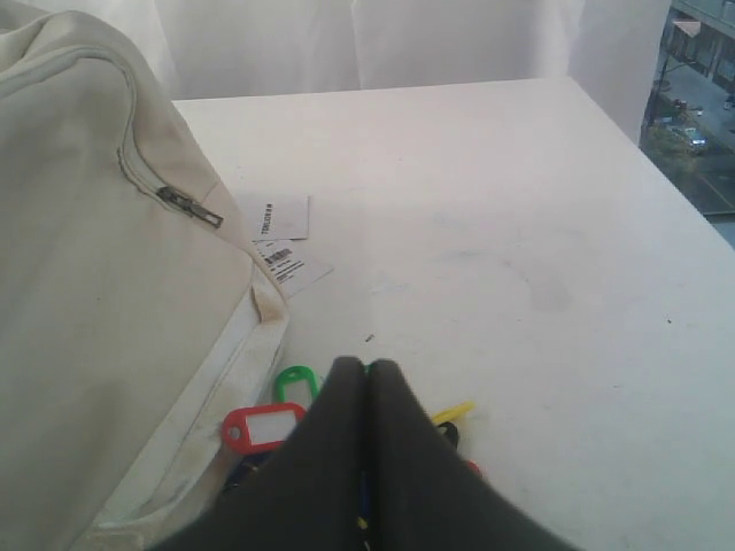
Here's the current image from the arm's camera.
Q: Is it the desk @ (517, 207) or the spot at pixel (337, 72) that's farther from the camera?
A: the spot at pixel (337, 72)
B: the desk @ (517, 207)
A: A: the spot at pixel (337, 72)
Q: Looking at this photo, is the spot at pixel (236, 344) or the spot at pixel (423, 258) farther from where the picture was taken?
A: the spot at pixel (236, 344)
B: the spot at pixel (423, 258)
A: B: the spot at pixel (423, 258)
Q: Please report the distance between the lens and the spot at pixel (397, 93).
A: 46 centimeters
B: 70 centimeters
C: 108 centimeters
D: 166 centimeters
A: B: 70 centimeters
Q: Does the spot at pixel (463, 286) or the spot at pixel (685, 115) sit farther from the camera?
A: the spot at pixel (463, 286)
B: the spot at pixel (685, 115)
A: B: the spot at pixel (685, 115)
